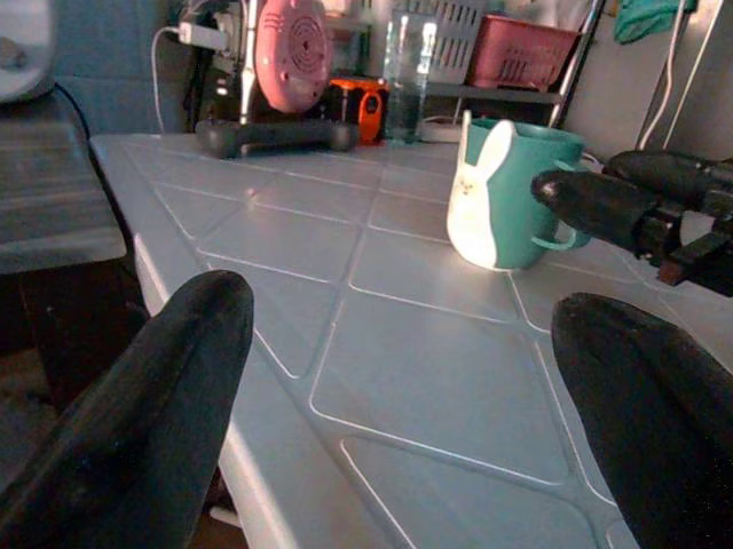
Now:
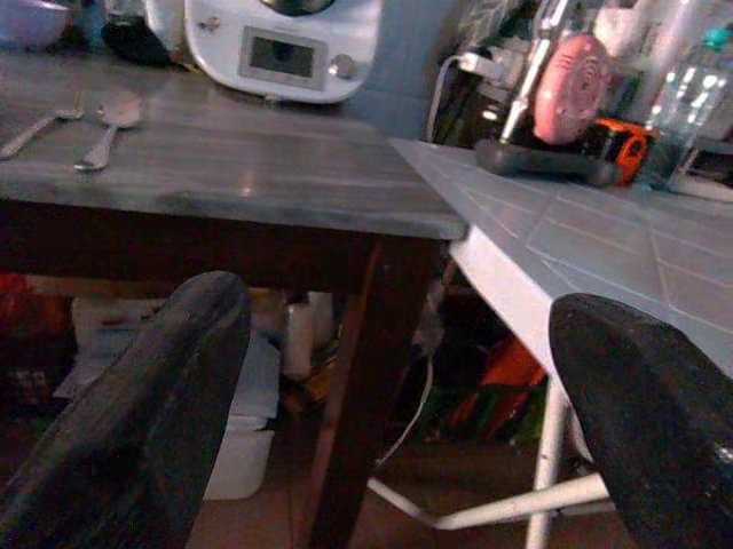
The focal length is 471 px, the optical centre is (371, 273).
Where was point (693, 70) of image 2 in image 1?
[406, 18]
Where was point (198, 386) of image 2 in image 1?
on the gripper
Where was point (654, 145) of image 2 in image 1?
[392, 99]
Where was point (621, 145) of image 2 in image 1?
[357, 104]
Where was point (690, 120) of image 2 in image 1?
[419, 69]
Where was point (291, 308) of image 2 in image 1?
hidden
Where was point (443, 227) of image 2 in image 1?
[94, 246]
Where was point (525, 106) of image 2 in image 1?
[253, 76]
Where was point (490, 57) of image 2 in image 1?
[214, 25]
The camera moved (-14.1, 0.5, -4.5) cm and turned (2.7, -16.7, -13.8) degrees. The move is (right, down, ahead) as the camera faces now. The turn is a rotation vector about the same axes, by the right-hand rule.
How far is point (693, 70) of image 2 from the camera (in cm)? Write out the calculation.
Same point in image 1: (406, 18)
Lens distortion: small
With the camera's turn undone = (406, 18) rotated by (-2.7, 16.7, 13.8) degrees = (611, 59)
Disparity in x = 611 - 693 = -82 px
Pixels from centre = 611 - 371 = 240 px
Depth = (focal length × move right - pixels from centre × move ahead) / disparity = (471 × (-14.1) - 240 × (-4.5)) / (-82) = (-6641.1 - (-1080)) / (-82) = -5561.1 / (-82) = 67.8 cm
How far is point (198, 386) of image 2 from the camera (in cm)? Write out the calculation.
Same point in image 1: it moves with the camera, so can't triangulate
Estimated depth ≈ 7.2 cm
